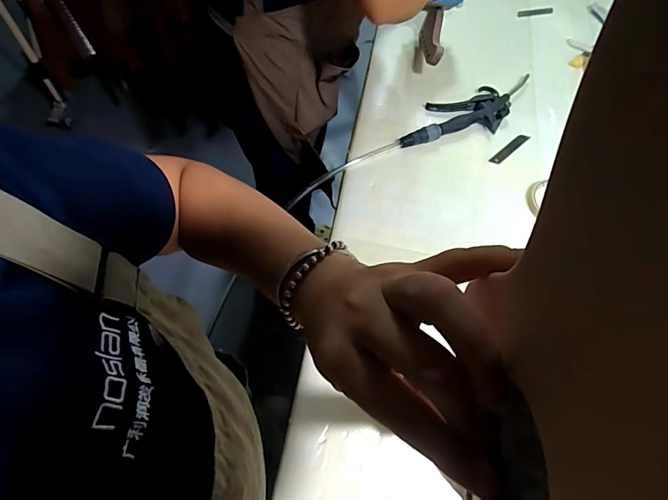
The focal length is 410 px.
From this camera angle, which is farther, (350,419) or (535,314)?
(350,419)

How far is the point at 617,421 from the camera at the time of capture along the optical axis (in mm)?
156

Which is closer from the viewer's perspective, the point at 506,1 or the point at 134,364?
the point at 134,364

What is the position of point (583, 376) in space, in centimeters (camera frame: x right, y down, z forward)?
(9.1, 4.6, 14.9)

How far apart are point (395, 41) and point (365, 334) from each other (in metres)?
0.856

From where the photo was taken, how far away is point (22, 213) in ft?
0.640

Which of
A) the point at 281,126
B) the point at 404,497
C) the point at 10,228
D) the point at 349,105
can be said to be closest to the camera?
the point at 10,228

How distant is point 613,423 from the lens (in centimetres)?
15.4

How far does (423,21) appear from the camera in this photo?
81.9 cm

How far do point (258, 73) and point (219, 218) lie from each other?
0.489 meters

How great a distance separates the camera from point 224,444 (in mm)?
228

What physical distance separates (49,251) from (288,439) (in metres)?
0.393

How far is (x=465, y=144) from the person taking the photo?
0.720 metres

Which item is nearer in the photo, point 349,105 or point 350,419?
point 350,419

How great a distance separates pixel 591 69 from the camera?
0.099 m

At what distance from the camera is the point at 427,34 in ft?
2.555

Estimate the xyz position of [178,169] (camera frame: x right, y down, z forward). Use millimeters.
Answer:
(-127, -66, 336)

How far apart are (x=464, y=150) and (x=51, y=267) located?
0.661 metres

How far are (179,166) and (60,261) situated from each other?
15.0 cm

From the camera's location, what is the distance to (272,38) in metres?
0.672

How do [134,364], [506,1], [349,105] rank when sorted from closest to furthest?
[134,364]
[506,1]
[349,105]

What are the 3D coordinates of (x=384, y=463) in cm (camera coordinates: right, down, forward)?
(6.1, 25.9, 49.5)

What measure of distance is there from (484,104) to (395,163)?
19.6 centimetres
